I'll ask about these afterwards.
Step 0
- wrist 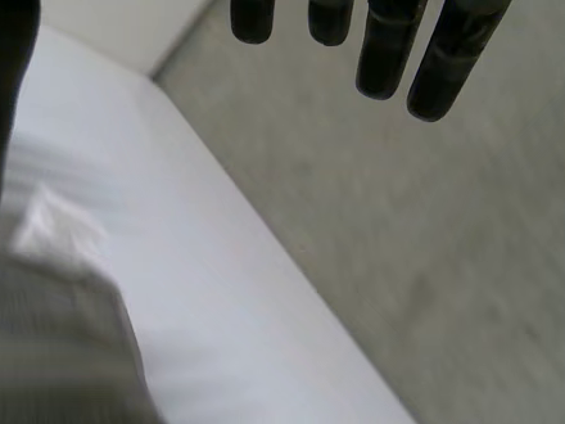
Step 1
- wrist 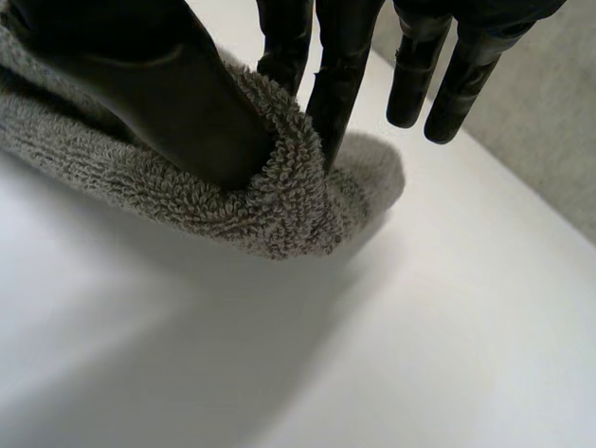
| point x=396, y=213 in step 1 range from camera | 39.3 centimetres |
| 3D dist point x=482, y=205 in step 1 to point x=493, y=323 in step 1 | 17.9 centimetres |
